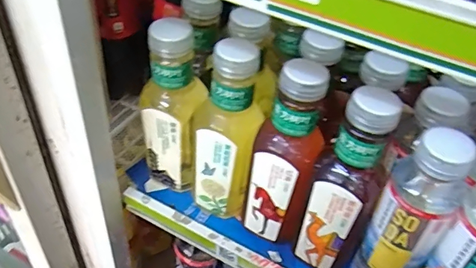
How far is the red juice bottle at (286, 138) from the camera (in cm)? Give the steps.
Endpoints: (316, 62), (260, 237)
True size ≈ 17.7 cm
Apparent size = √((316 − 260)² + (237 − 62)²) = 184 px
Focal length ≈ 450 px
Depth = focal length × true size ÷ apparent size = 450 × 17.7 ÷ 184 = 43.3 cm
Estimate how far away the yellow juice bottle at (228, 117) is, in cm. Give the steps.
Endpoints: (248, 40), (206, 209)
True size ≈ 17.6 cm
Apparent size = √((248 − 206)² + (209 − 40)²) = 174 px
Depth = focal length × true size ÷ apparent size = 450 × 17.6 ÷ 174 = 45.5 cm
